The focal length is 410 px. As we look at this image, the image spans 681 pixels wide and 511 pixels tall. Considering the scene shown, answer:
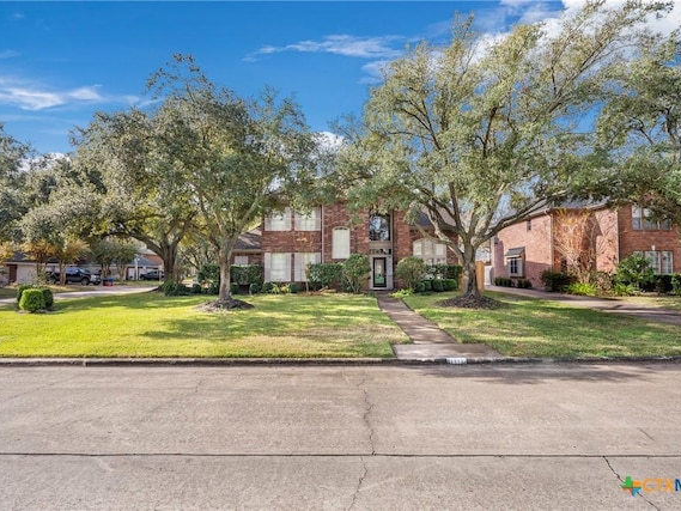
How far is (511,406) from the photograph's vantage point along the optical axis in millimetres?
5547

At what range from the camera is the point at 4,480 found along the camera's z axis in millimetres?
3573

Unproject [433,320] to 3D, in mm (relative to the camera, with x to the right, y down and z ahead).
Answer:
(3074, 2131, 13670)

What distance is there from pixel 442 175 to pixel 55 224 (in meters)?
16.1

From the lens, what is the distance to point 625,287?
912 inches

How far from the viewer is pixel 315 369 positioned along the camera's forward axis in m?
7.87

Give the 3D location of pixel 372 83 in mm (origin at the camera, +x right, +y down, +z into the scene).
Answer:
(1198, -6415, 15424)

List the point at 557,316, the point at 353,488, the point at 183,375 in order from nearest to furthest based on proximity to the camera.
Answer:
1. the point at 353,488
2. the point at 183,375
3. the point at 557,316

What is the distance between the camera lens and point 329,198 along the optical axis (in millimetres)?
15991

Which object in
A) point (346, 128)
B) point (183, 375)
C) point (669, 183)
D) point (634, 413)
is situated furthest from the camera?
point (346, 128)

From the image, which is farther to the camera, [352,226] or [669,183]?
[352,226]

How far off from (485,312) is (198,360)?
1051 centimetres

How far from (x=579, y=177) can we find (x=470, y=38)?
6362 mm

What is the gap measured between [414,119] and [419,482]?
14950 mm

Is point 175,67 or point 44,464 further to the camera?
point 175,67

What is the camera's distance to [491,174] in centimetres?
1294

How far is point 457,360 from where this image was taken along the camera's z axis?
327 inches

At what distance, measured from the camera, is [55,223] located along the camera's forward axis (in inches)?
696

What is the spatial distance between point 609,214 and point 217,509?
30006 millimetres

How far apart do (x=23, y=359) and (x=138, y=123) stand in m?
8.14

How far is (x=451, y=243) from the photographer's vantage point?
1824 centimetres

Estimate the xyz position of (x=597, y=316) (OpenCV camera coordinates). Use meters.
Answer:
(8.73, 2.07, 14.09)
